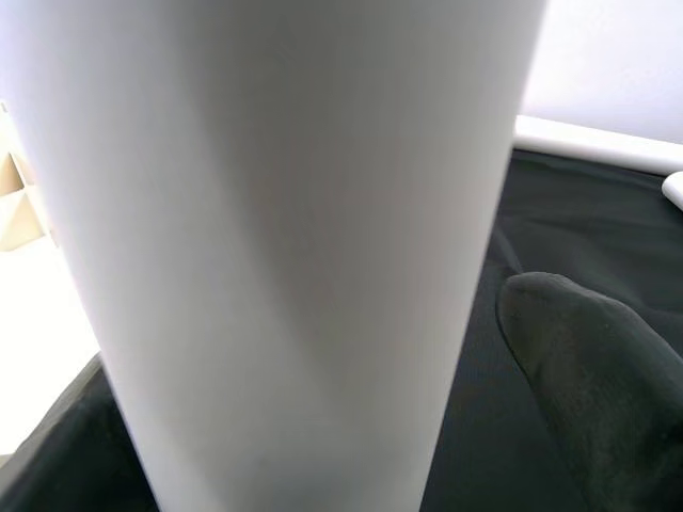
Range to point (56, 36) in inches?
1.6 inches
Between point (554, 319) and point (304, 152), which is further from where the shot was taken?
point (554, 319)
How far is point (554, 319) away from point (88, 76) in inches?
3.0 inches
the depth at point (623, 348) in inches?
2.5 inches
How distant is point (607, 448) from point (304, 152) in inches?
2.3 inches
